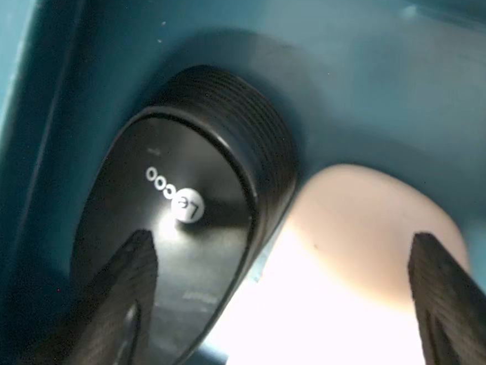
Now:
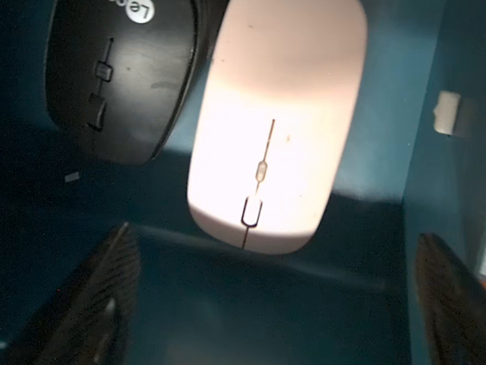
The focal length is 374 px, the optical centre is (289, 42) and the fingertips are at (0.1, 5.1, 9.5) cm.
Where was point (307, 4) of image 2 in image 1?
[391, 232]
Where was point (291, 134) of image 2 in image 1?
out of view
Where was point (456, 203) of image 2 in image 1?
out of view
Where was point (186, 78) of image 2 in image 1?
[226, 295]
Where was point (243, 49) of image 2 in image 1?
[302, 274]
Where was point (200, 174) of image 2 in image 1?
out of view
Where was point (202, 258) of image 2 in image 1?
out of view
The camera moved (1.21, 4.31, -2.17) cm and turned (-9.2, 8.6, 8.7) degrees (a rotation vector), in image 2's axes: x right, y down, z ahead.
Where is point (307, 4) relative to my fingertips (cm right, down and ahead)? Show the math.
In image 1: (391, 232)
Lens distortion: small, but non-square pixels can throw off triangulation
Depth by eye ~ 14.1 cm
Right of the camera = (x - centre x) * depth / focal length = (307 - 289) * 14.1 / 374 = 0.7 cm
Down from the camera = (y - centre y) * depth / focal length = (4 - 42) * 14.1 / 374 = -1.4 cm
From the fingertips = (right, down, depth) - fingertips = (0.7, -1.4, 14.1) - (0.1, 5.1, 9.5) = (0.6, -6.5, 4.6) cm
If I closed now, would that point be between the fingertips? no
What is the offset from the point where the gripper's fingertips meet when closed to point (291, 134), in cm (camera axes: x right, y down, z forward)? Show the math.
In image 1: out of view, so can't triangulate
Depth by eye ~ 13.8 cm
Right of the camera ~ 0.1 cm
Down from the camera ~ 3.2 cm
From the fingertips = (right, down, depth) - fingertips = (0.1, 3.2, 13.8) - (0.1, 5.1, 9.5) = (0.0, -1.9, 4.3) cm
If I closed now, would that point be between the fingertips? no
